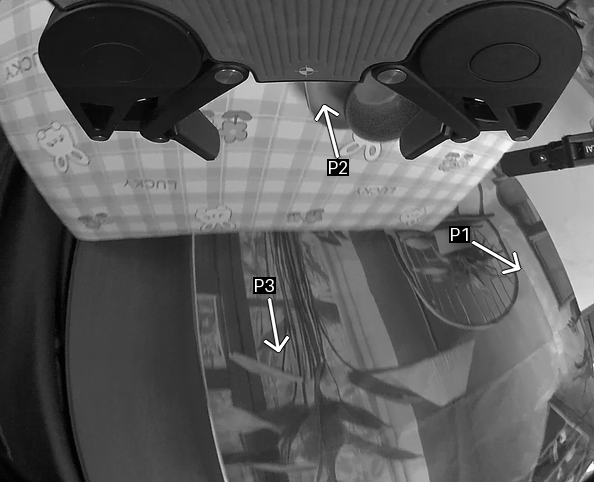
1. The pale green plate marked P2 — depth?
0.311 m.
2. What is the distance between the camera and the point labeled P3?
0.510 m.
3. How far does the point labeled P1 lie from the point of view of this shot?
0.727 m.
